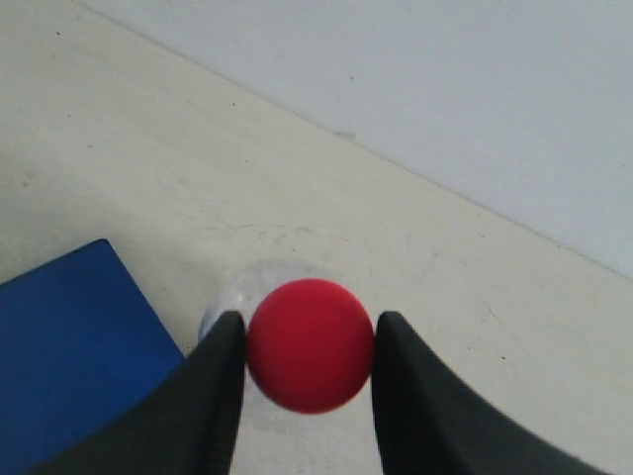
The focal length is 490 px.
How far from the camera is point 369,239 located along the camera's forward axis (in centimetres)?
41.7

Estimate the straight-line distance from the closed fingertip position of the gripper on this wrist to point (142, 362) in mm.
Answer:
217

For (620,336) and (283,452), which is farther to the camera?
(620,336)

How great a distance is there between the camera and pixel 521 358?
14.81 inches

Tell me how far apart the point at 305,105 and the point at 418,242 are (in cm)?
17.6

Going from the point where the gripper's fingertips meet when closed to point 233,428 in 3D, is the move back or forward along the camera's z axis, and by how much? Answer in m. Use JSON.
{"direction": "back", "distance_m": 0.051}

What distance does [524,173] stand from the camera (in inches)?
16.50

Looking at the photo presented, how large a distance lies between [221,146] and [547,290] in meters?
0.313

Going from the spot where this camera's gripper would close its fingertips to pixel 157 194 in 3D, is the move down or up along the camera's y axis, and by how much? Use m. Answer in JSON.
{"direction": "up", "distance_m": 0.051}

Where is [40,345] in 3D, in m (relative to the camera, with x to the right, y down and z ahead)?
(-0.166, 0.077, 0.297)

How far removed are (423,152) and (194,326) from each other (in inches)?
10.08

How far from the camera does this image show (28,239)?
1.168 feet

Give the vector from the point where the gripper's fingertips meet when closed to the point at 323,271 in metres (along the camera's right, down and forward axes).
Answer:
(0.008, 0.011, 0.268)

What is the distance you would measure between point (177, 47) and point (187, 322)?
30.5 cm

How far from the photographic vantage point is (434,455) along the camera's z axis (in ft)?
0.208

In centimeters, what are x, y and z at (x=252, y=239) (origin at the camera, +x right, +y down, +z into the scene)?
(-5.0, 1.8, 39.4)

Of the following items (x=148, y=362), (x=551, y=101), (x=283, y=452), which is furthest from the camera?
(x=551, y=101)

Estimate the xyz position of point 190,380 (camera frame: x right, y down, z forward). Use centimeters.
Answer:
(-2.2, 2.8, 8.5)

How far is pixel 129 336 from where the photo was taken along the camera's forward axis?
310mm

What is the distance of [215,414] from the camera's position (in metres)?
0.080

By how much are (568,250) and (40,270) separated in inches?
17.10

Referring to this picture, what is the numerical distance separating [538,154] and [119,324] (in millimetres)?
341

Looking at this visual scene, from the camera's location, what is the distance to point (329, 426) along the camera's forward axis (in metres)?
0.080

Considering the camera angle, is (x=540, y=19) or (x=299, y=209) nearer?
(x=540, y=19)

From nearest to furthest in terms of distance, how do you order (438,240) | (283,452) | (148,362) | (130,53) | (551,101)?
(283,452) < (148,362) < (551,101) < (438,240) < (130,53)

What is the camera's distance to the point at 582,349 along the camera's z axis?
39.1 cm

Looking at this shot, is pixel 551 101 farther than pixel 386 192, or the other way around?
pixel 386 192
